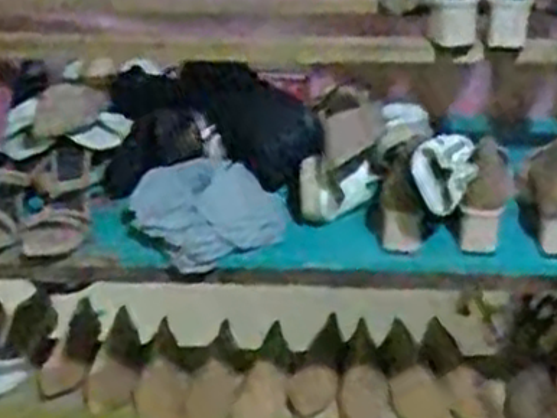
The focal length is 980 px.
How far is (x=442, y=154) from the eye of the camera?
1.204m

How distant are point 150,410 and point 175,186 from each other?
0.578m

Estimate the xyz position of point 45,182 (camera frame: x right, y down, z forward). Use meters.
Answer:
(-0.310, -0.036, 1.283)

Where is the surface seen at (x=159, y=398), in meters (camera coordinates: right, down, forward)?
(-0.211, 0.336, 1.723)

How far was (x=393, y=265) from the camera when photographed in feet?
4.200

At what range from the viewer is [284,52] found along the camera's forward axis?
1362 millimetres

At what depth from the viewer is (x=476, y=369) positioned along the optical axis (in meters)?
1.638

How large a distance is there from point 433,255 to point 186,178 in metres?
0.336

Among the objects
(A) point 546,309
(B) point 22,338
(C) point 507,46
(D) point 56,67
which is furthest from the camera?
(A) point 546,309

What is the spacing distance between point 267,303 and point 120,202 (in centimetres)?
44.3

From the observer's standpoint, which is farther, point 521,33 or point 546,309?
point 546,309

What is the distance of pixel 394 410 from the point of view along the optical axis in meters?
1.691

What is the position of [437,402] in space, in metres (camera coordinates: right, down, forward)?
(0.269, 0.329, 1.680)

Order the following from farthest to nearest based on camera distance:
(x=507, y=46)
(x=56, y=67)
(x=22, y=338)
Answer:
(x=22, y=338), (x=56, y=67), (x=507, y=46)

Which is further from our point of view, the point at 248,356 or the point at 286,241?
the point at 248,356

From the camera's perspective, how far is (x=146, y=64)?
4.326 feet

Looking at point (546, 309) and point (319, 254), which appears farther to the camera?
point (546, 309)

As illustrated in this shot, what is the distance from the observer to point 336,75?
4.470ft

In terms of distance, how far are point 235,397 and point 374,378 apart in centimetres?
24.4

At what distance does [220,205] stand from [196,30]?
239 mm

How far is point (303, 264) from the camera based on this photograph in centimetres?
128.4

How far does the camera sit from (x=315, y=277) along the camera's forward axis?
1316 millimetres

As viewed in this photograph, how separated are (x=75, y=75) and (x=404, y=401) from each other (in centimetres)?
78.7
